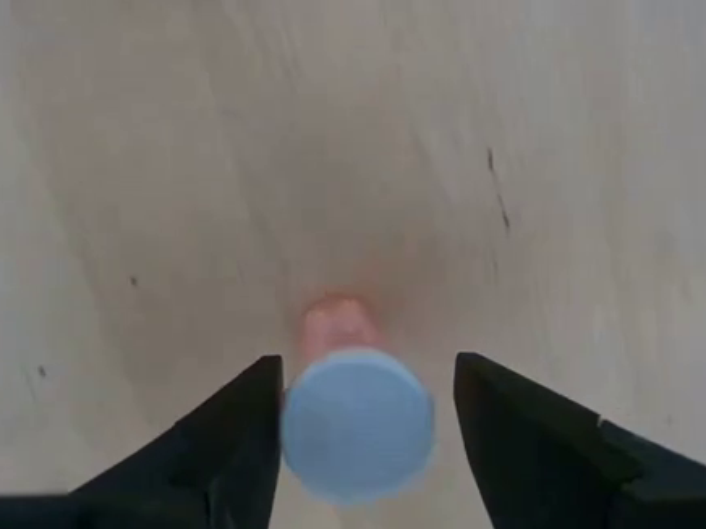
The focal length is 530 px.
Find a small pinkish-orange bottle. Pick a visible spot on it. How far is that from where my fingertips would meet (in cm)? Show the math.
Where the fingertips would meet: at (379, 380), depth ≈ 10.9 cm
Small pinkish-orange bottle: at (353, 411), depth ≈ 8.8 cm
Forward = object depth - fingertip depth = 8.8 - 10.9 = -2.1 cm
Right of the fingertips ≈ -0.6 cm
Down from the fingertips ≈ 0.2 cm
Straight-line distance = √(forward² + right² + down²) = √((-2.1)² + (-0.6)² + 0.2²) = 2.2 cm
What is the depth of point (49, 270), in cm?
14.6
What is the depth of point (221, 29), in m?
0.134
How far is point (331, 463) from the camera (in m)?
0.089
